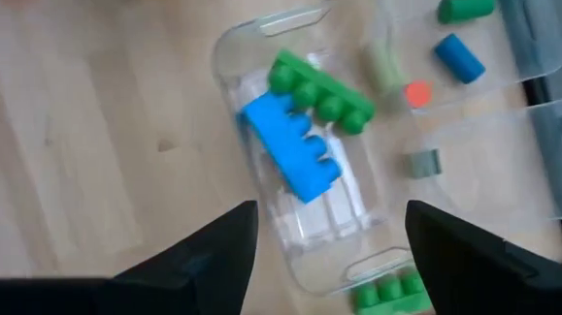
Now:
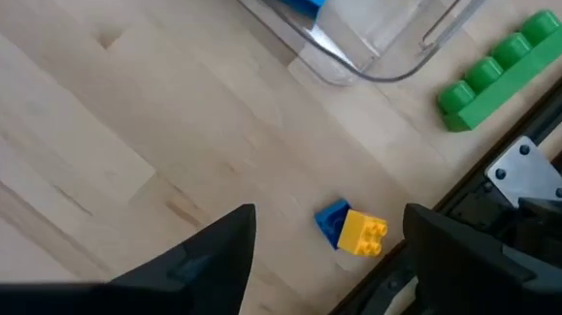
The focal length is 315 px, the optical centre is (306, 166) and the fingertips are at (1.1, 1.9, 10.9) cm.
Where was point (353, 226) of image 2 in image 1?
out of view
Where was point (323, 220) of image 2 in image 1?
out of view
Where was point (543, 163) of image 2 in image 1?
out of view
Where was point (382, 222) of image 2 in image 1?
out of view
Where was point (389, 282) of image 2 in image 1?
out of view
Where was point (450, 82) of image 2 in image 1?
[368, 285]
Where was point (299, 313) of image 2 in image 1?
out of view
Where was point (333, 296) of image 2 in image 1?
out of view
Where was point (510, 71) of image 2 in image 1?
[404, 298]
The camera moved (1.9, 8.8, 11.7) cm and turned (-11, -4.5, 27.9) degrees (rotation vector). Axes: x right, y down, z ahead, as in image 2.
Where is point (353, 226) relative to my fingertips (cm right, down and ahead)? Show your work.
Match in image 1: out of view, so can't triangulate
Depth by eye: about 25.4 cm
Right of the camera = (x - centre x) * depth / focal length = (353 - 306) * 25.4 / 315 = 3.8 cm
Down from the camera = (y - centre y) * depth / focal length = (226 - 166) * 25.4 / 315 = 4.8 cm
Offset = (right, down, depth) - fingertips = (3.8, 4.8, 25.4) - (1.1, 1.9, 10.9) = (2.7, 2.9, 14.5) cm
Between the fingers? no
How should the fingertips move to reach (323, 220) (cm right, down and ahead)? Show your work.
Match in image 1: out of view, so can't triangulate
Depth by eye: about 27.1 cm
Right of the camera = (x - centre x) * depth / focal length = (323 - 306) * 27.1 / 315 = 1.5 cm
Down from the camera = (y - centre y) * depth / focal length = (220 - 166) * 27.1 / 315 = 4.6 cm
Offset = (right, down, depth) - fingertips = (1.5, 4.6, 27.1) - (1.1, 1.9, 10.9) = (0.4, 2.7, 16.2) cm
Between the fingers? no
